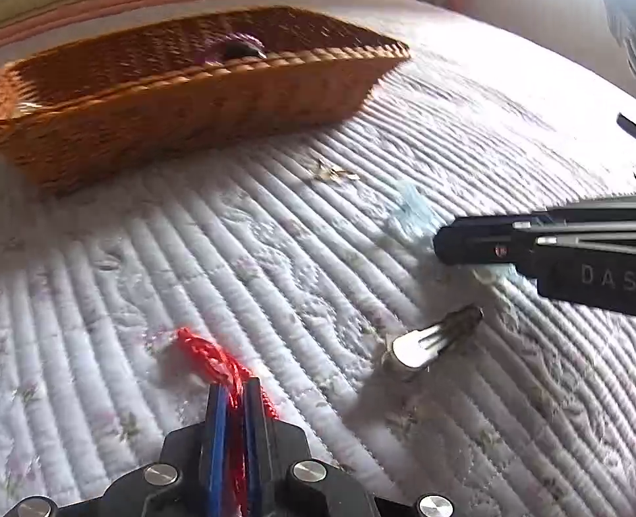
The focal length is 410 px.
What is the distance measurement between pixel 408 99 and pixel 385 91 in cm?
2.5

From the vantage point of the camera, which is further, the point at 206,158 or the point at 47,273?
the point at 206,158

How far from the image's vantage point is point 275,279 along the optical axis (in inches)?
6.75

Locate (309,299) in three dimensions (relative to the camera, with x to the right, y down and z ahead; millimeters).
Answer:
(-3, 17, 166)

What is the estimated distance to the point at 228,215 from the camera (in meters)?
0.199

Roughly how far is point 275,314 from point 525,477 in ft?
0.382

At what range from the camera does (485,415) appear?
0.134 m

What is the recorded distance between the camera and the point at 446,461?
120 millimetres

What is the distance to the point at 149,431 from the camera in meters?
0.115

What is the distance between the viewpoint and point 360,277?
0.582 ft

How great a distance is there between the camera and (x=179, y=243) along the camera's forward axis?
0.594ft

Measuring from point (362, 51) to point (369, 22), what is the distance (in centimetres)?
58.5

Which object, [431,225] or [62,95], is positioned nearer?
[431,225]

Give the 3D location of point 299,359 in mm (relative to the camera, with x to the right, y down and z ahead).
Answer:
(-6, 37, 144)

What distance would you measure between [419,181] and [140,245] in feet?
0.544

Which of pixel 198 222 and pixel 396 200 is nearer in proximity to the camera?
pixel 198 222

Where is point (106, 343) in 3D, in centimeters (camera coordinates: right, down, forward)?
(-8.0, 3.2, 13.8)

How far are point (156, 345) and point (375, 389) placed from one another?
0.271 ft

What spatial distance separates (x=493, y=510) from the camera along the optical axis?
4.23 inches

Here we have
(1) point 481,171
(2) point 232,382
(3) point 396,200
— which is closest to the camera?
(2) point 232,382

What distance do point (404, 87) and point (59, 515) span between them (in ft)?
1.392

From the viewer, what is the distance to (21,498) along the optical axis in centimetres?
8.7

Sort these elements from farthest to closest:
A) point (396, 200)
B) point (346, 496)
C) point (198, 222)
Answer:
point (396, 200), point (198, 222), point (346, 496)
